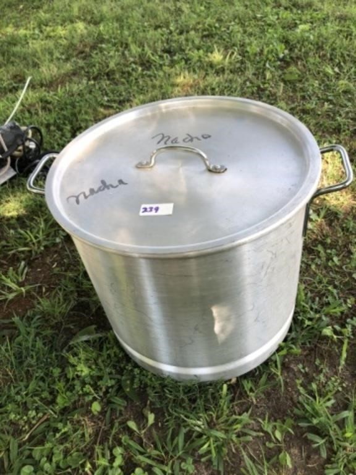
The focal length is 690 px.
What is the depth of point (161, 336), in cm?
100.2
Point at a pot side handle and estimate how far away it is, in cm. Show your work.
Position in the image: (332, 187)
Edges: (303, 235), (346, 151)
Apparent span = √((346 − 303)² + (235 − 151)²) = 94 px
Actual span ≈ 13.1 cm
Distance from the camera = focal length × actual span ÷ apparent span = 690 × 13.1 ÷ 94 = 96.2 cm
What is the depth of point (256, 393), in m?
1.109
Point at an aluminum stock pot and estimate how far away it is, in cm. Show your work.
Position in the image: (191, 227)
Edges: (173, 99), (213, 378)
Apparent span = √((213 − 173)² + (378 − 99)²) = 282 px
Actual span ≈ 39.0 cm
Distance from the camera = focal length × actual span ÷ apparent span = 690 × 39.0 ÷ 282 = 95.4 cm
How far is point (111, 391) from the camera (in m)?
1.128
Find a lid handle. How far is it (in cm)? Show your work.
Position in the image: (182, 149)
Edges: (137, 163), (227, 168)
Apparent span = √((227 − 137)² + (168 − 163)²) = 90 px
Actual span ≈ 12.3 cm
Distance from the camera = focal length × actual span ÷ apparent span = 690 × 12.3 ÷ 90 = 94.3 cm
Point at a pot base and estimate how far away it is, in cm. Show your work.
Position in the image: (211, 370)
Edges: (140, 365), (276, 348)
Apparent span = √((276 − 140)² + (365 − 348)²) = 137 px
Actual span ≈ 21.5 cm
Distance from the camera = focal length × actual span ÷ apparent span = 690 × 21.5 ÷ 137 = 108.3 cm
